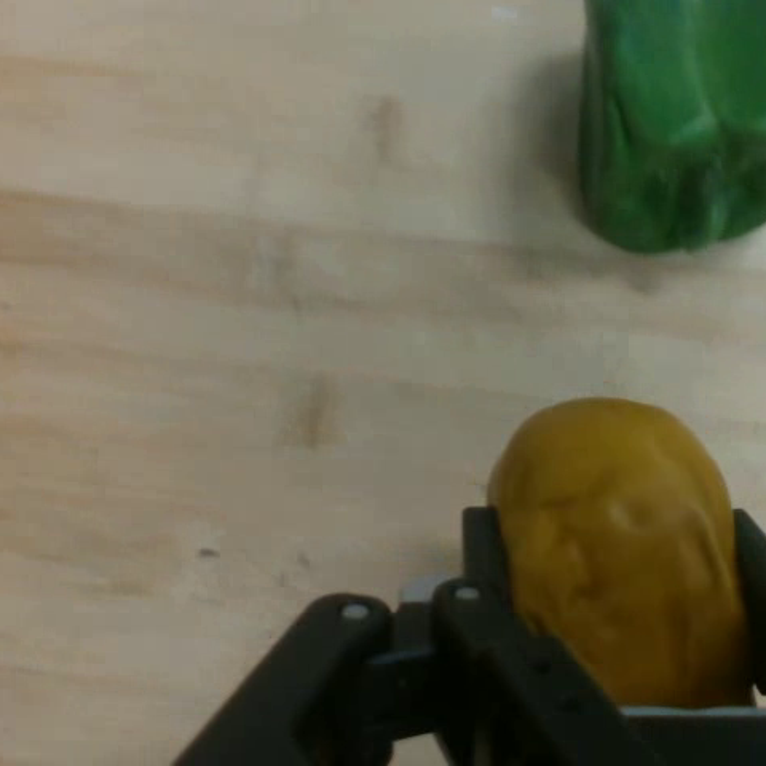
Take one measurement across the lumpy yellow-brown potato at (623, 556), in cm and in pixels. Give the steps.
True span ≈ 3.7 cm
Opposite edges: (510, 570), (733, 543)
Span in pixels = sqrt((733 - 510)^2 + (570 - 543)^2) = 225 px
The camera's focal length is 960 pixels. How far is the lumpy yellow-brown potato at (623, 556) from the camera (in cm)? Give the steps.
Distance = focal length * true span / span in pixels = 960 * 3.7 / 225 = 15.8 cm
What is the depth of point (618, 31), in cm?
25.9
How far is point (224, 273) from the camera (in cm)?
30.8
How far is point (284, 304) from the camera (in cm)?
30.6
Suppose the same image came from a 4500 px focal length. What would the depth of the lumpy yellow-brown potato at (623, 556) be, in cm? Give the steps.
Distance = focal length * true span / span in pixels = 4500 * 3.7 / 225 = 74.0 cm
